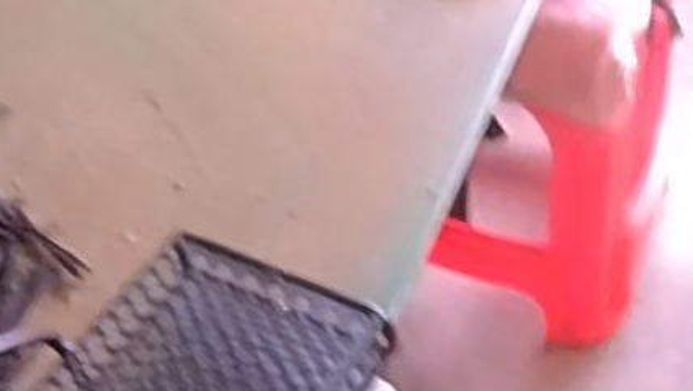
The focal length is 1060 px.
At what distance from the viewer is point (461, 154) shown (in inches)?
30.91

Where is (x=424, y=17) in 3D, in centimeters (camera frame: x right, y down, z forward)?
(6.6, -15.1, 89.5)

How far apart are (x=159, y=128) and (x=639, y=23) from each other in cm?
52.5

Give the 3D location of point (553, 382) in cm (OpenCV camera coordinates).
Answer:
(25.5, 23.0, 129.2)

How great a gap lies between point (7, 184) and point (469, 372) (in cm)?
68.3

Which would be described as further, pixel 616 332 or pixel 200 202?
pixel 616 332

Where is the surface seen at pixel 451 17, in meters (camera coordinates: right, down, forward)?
(0.089, -0.151, 0.889)

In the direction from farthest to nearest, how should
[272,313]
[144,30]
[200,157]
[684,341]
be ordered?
1. [684,341]
2. [144,30]
3. [200,157]
4. [272,313]

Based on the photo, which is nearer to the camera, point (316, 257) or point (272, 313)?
point (272, 313)

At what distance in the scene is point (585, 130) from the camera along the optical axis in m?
1.13

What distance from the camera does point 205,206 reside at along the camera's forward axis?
2.518 feet

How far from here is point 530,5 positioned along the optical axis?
0.88 m

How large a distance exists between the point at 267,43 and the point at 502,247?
1.502 ft

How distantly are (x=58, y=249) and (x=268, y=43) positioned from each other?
25.8cm

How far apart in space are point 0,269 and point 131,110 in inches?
6.81

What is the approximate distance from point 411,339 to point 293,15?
0.53 metres

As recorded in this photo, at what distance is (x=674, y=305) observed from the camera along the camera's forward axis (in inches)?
52.02

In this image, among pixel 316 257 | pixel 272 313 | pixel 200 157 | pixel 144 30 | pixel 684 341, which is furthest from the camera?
pixel 684 341

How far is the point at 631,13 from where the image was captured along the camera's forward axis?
1.07 metres

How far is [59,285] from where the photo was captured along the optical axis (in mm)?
732

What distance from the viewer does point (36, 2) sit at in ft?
3.13

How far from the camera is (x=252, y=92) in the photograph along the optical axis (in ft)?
2.81

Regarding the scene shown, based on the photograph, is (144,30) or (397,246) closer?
(397,246)
